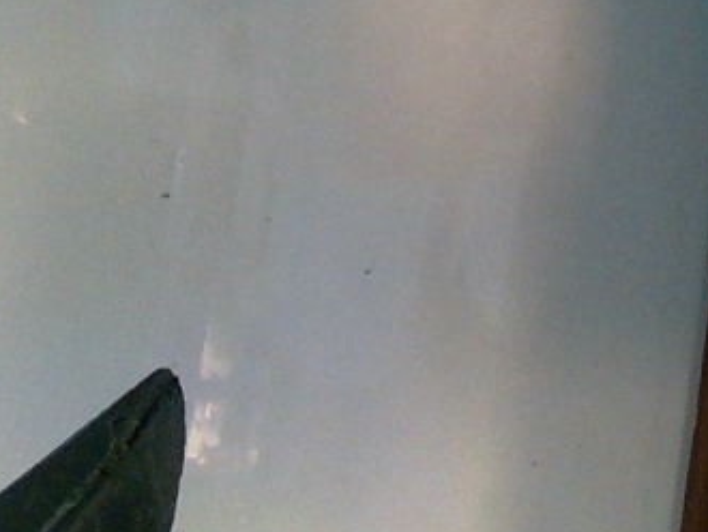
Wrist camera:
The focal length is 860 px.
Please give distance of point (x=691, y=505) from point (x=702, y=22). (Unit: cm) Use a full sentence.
As the crow flies, point (x=691, y=505) to point (x=702, y=22) is 17.2cm.
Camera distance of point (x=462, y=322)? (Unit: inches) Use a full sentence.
The depth of point (x=462, y=322) is 9.9in.
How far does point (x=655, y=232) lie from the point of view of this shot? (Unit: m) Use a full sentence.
Measured from the camera, point (x=655, y=232) is 0.282m away.
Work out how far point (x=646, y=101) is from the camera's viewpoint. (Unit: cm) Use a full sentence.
Looking through the camera, point (x=646, y=101) is about 27.2cm away.
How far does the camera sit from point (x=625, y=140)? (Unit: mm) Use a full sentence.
Along the camera's viewing axis, point (x=625, y=140) is 270mm out.
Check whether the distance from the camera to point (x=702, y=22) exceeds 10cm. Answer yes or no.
yes
